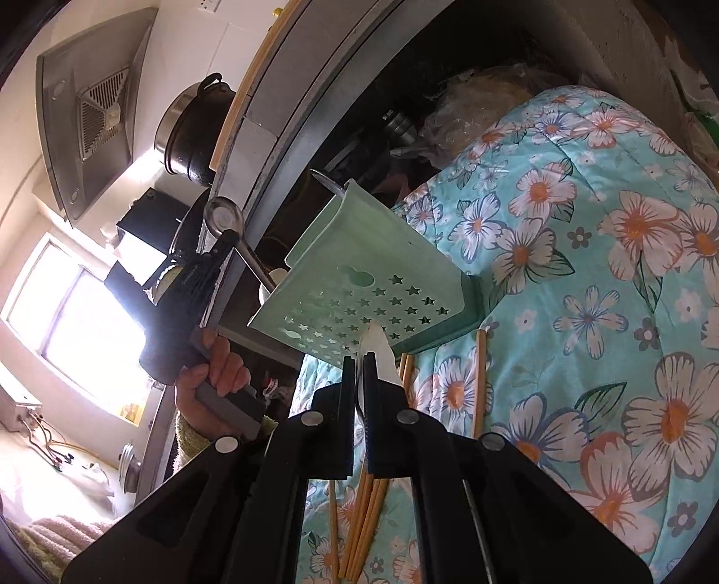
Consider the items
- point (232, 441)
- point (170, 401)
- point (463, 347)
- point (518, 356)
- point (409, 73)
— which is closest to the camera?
point (232, 441)

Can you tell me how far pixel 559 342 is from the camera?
0.425 ft

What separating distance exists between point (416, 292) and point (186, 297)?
0.204m

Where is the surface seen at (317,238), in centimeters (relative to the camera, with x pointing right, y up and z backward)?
(-2.4, 3.6, -16.8)

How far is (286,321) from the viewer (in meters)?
0.256

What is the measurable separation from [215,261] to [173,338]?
0.096 meters

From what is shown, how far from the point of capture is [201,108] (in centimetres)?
45.6

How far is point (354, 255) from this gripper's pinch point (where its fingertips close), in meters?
0.078

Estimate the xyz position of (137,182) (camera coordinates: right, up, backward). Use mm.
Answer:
(-1251, 654, -1107)

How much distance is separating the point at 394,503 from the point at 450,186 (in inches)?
13.85

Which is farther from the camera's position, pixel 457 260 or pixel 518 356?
pixel 457 260

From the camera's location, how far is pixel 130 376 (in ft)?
4.292

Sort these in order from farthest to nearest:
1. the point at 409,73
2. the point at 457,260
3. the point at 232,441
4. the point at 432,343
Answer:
1. the point at 409,73
2. the point at 457,260
3. the point at 432,343
4. the point at 232,441

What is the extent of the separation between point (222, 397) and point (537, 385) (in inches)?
10.13

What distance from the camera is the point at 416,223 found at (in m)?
0.353

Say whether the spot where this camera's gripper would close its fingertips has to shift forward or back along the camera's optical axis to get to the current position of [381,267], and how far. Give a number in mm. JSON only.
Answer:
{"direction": "forward", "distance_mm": 52}

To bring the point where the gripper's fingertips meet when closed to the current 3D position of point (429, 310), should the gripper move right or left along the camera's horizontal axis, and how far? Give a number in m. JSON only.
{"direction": "right", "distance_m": 0.055}

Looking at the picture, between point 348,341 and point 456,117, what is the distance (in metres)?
0.367

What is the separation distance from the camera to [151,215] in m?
1.067

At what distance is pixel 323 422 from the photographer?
7.7 centimetres

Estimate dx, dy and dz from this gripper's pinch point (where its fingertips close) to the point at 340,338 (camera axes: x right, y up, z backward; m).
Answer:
(-0.016, -0.003, -0.135)

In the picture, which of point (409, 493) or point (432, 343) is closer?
point (409, 493)

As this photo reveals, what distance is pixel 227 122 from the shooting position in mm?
289

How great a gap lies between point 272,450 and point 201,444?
0.226 meters

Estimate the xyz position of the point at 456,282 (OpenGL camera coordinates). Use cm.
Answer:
(8.0, 1.1, -21.1)

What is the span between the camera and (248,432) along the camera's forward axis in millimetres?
228
